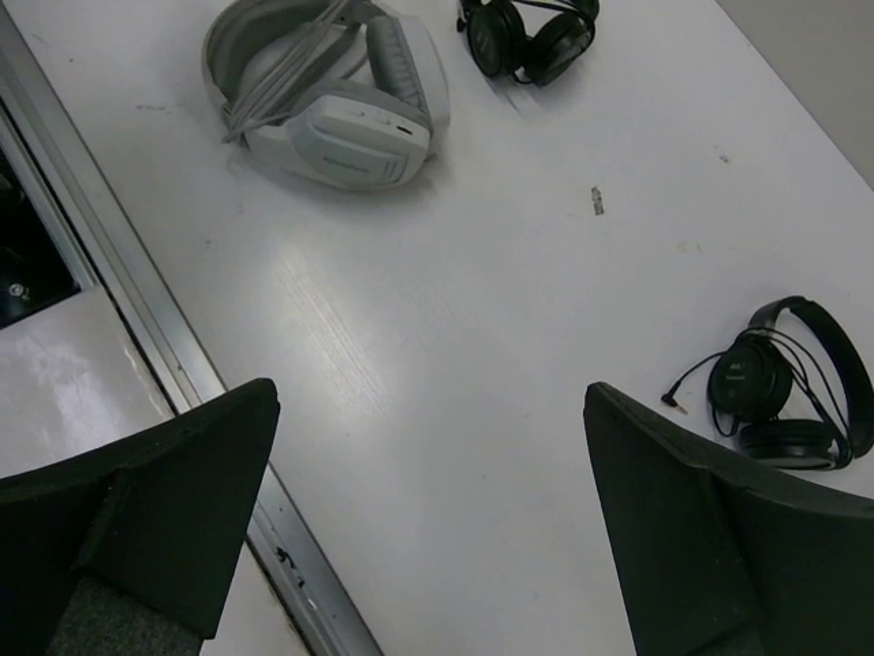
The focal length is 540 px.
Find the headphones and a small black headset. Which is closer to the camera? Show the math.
Headphones: pixel (342, 133), depth ≈ 41.2 cm
Small black headset: pixel (501, 47), depth ≈ 51.0 cm
Comparison: 41.2 < 51.0
Answer: headphones
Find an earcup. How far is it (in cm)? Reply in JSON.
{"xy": [787, 443], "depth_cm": 43.4}
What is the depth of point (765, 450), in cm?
44.3
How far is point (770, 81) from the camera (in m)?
0.623
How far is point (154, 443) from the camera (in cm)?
9.5
